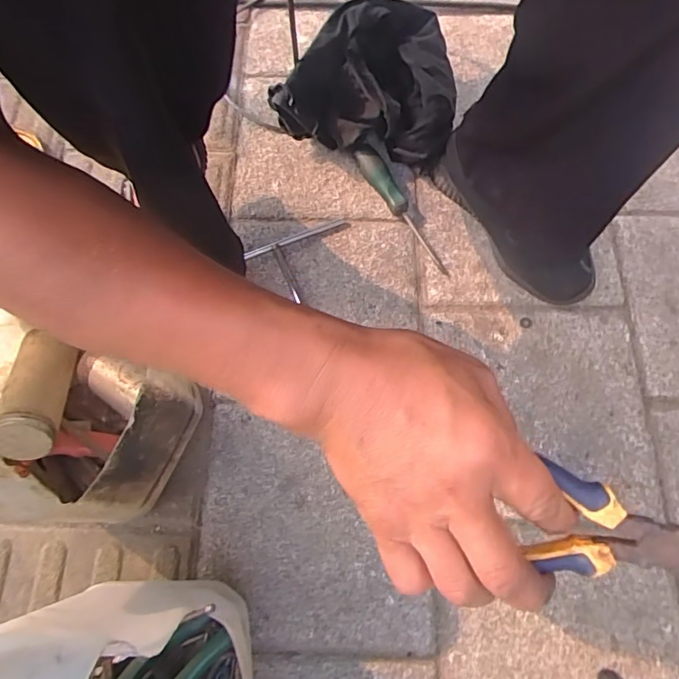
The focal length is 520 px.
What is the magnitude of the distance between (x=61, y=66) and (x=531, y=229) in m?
0.48

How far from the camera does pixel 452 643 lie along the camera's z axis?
52.7 centimetres

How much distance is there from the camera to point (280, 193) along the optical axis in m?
0.70

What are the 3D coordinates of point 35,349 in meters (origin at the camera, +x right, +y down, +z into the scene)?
(-0.332, 0.011, 0.557)

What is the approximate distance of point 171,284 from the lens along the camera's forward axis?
0.842 feet

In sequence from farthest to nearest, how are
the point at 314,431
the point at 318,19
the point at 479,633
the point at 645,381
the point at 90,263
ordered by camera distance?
the point at 318,19 > the point at 645,381 > the point at 479,633 > the point at 314,431 > the point at 90,263

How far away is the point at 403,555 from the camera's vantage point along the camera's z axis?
26.9 centimetres

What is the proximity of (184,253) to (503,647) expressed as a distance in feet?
1.64

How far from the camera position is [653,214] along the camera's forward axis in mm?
684

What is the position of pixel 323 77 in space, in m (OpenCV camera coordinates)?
(-0.021, -0.336, 0.654)

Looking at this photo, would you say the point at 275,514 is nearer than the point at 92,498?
No

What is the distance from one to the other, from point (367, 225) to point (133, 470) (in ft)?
1.36

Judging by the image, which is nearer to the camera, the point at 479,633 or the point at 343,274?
the point at 479,633

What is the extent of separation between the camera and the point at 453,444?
245 mm

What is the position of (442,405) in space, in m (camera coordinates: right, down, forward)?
(0.049, 0.032, 0.252)

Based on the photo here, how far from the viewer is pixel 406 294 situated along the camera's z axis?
2.157 ft

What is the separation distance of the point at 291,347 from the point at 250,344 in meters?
0.02

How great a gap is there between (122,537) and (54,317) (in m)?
0.38

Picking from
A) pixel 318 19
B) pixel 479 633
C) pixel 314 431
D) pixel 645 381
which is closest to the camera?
pixel 314 431

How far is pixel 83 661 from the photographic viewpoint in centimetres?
26.3

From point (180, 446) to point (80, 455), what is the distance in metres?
0.11

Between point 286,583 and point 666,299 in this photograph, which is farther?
point 666,299

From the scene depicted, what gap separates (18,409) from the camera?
48.4 centimetres
